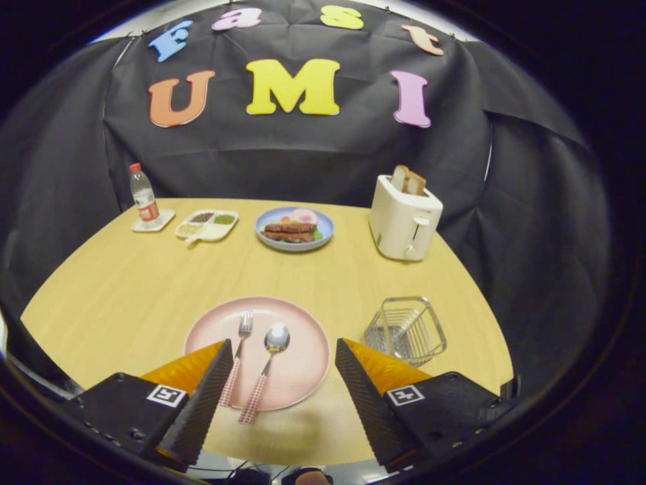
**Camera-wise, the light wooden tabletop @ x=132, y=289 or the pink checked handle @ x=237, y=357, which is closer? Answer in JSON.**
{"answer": "pink checked handle"}

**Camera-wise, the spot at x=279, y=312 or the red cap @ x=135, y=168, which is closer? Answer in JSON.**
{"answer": "spot at x=279, y=312"}

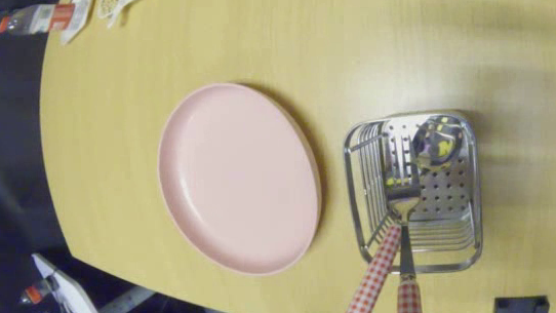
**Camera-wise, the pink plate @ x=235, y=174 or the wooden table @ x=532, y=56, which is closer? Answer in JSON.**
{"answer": "wooden table"}

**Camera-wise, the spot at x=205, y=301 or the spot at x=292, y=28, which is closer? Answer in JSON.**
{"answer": "spot at x=292, y=28"}

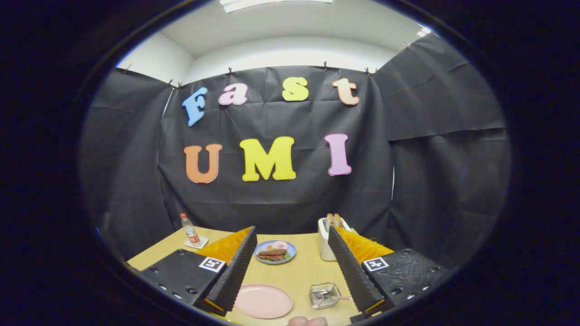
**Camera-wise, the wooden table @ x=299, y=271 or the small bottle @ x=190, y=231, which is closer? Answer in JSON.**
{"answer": "wooden table"}

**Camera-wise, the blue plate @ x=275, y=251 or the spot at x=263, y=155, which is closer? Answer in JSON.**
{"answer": "blue plate @ x=275, y=251"}

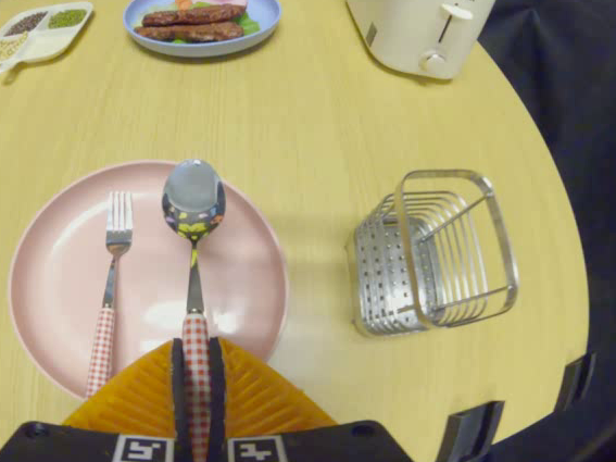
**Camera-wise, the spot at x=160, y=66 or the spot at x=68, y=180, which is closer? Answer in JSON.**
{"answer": "spot at x=68, y=180"}

